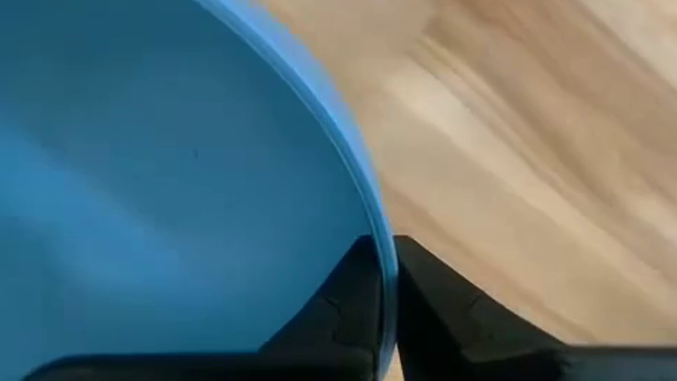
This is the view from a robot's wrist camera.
what's the real distance the spot at (108, 198) to the spot at (262, 128)
[inches] Use a full sentence. Answer: The 3D distance between the spot at (108, 198) and the spot at (262, 128) comes to 2.2 inches.
I need to know: is the spot at (108, 198) nearer the camera than the spot at (262, 128) is? (yes/no) Answer: no
What's the camera's distance to the spot at (455, 95)? [inches] Use a full sentence. Answer: Looking through the camera, the spot at (455, 95) is about 7.9 inches away.
Need depth of the spot at (323, 199) from the camera. [inches] Use a full sentence. Answer: The depth at the spot at (323, 199) is 4.4 inches.
